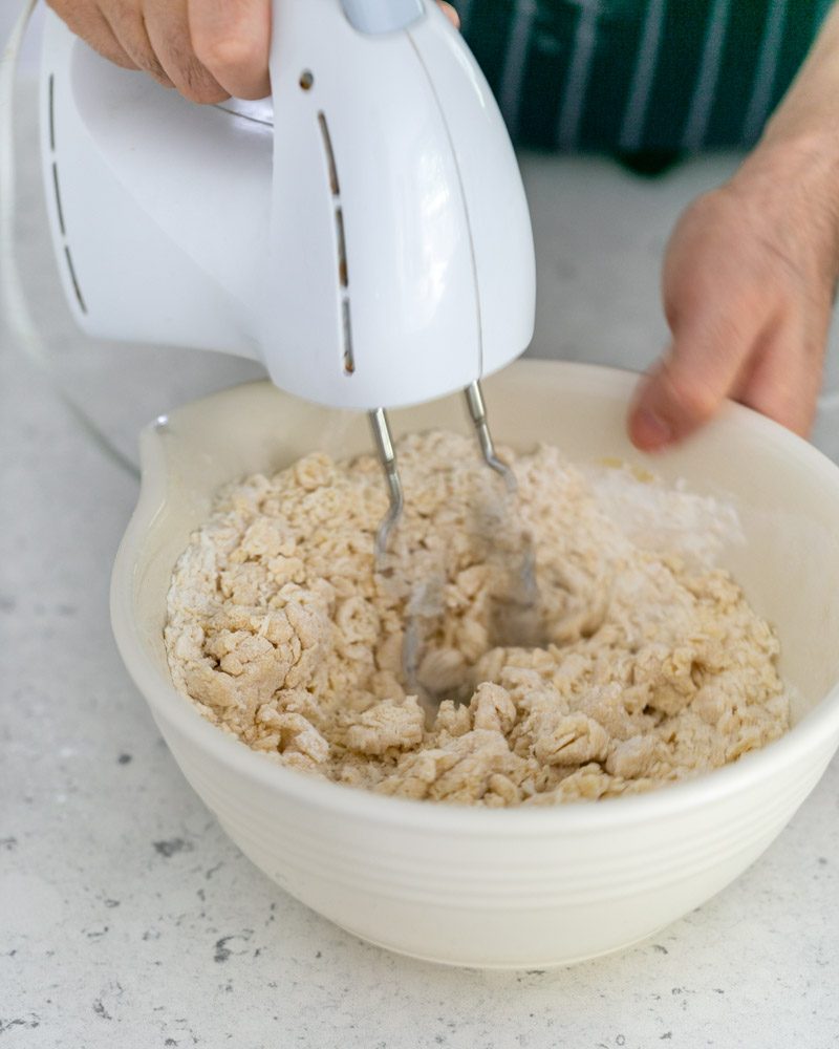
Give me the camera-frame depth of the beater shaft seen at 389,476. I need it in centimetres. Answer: 60
